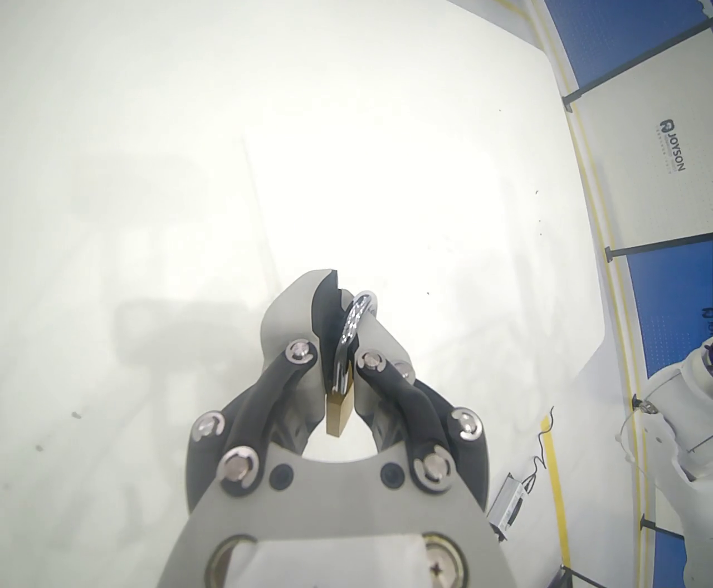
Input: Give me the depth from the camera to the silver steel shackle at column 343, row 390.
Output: approx. 106 mm
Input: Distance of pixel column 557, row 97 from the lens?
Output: approx. 476 mm
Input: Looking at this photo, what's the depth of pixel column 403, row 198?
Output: approx. 250 mm
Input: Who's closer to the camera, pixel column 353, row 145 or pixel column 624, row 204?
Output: pixel column 353, row 145
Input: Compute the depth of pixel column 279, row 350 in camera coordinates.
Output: approx. 93 mm
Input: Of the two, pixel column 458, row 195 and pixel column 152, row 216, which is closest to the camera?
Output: pixel column 152, row 216
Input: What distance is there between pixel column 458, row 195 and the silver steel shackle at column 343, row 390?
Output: approx. 268 mm
